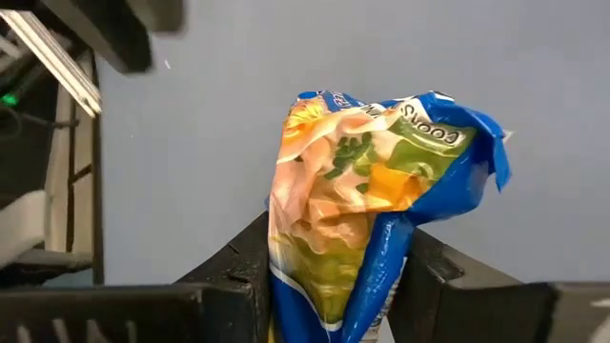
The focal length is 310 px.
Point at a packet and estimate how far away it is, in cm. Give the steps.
Position in the image: (386, 165)
Edge pixels: (388, 308), (390, 100)
Apparent span = √((390 - 388)² + (308 - 100)²) = 208 px
Real span ≈ 5.0 cm
Distance = focal length × real span / apparent span = 310 × 5.0 / 208 = 7.5 cm
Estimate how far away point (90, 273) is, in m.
0.30
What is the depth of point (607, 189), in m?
0.14
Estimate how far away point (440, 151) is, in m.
0.07
